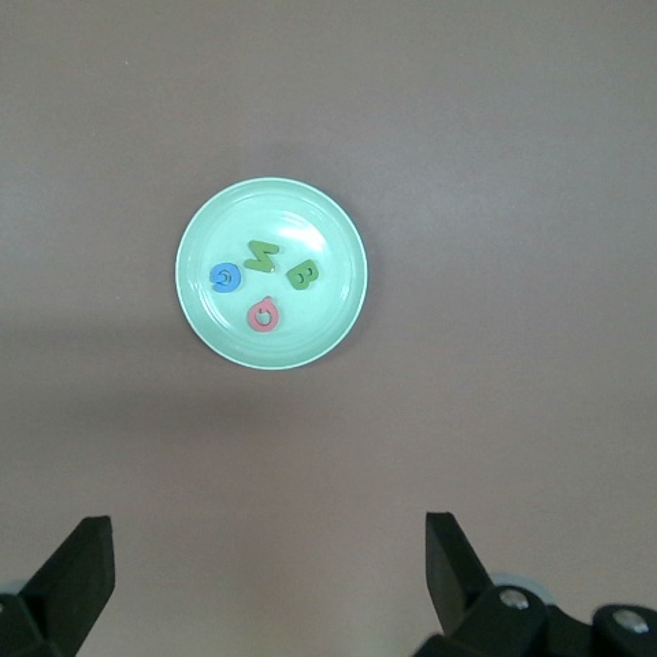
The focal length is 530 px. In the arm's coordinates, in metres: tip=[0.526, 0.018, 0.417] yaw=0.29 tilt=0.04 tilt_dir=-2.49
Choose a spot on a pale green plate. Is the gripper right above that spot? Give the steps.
Pale green plate: at (271, 266)
Spot straight below the gripper: (306, 335)
Error right in the image ≈ -0.036 m
Error up in the image ≈ 0.074 m
Image right, in the arm's axes = (cos(yaw), sin(yaw)) = (cos(0.29), sin(0.29)) = (0.958, 0.286)
Image up, in the arm's axes = (-sin(yaw), cos(yaw)) = (-0.286, 0.958)
Move = error right · image right + error up · image up = -0.036 · (0.958, 0.286) + 0.074 · (-0.286, 0.958) = (-0.056, 0.061) m
New position = tip + move = (0.526, 0.018) + (-0.056, 0.061) = (0.470, 0.079) m
Distance to move = √((-0.056)² + 0.061²) = 0.083 m
Lined up (within 0.02 m)? 0.083 ≥ 0.02, so no
